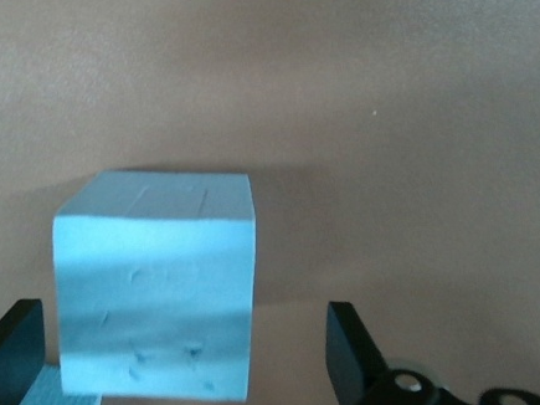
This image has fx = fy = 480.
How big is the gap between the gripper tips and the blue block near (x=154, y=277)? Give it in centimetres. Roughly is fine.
That's about 3 cm.
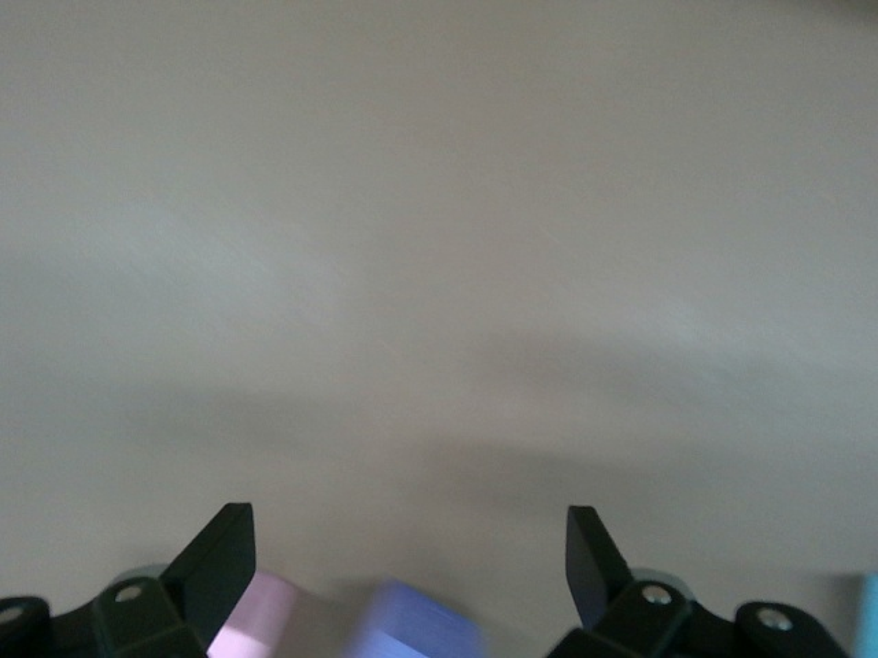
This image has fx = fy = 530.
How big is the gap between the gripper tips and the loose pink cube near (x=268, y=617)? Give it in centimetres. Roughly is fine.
That's about 18 cm.
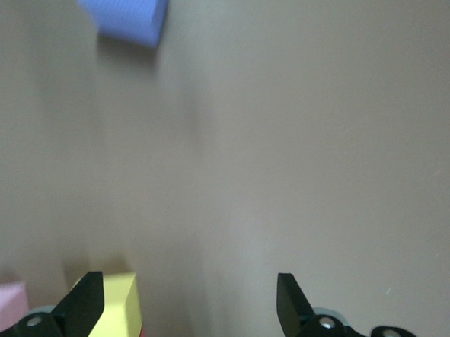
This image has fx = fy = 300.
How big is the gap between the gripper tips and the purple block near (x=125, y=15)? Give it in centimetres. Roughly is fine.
That's about 21 cm.
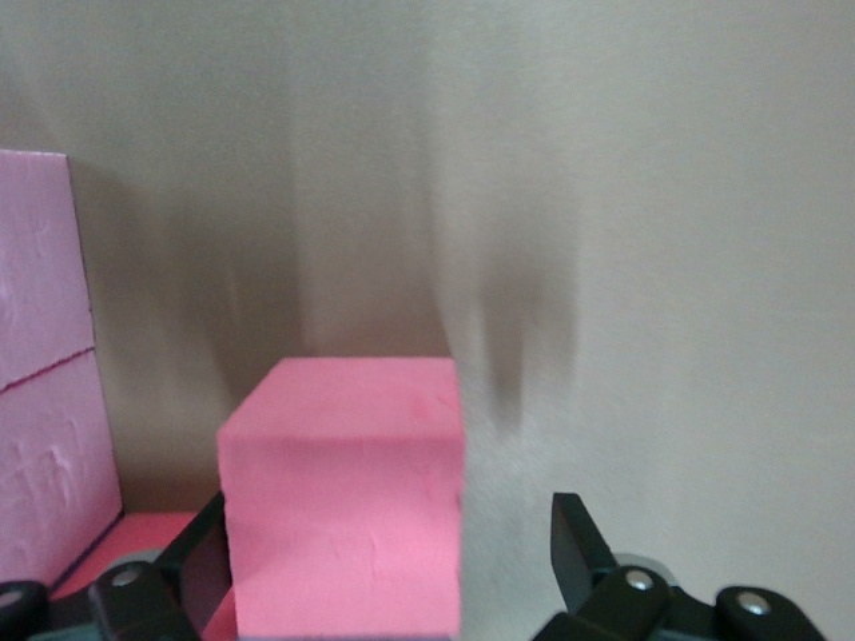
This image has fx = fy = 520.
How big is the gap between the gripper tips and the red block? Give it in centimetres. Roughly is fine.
That's about 5 cm.
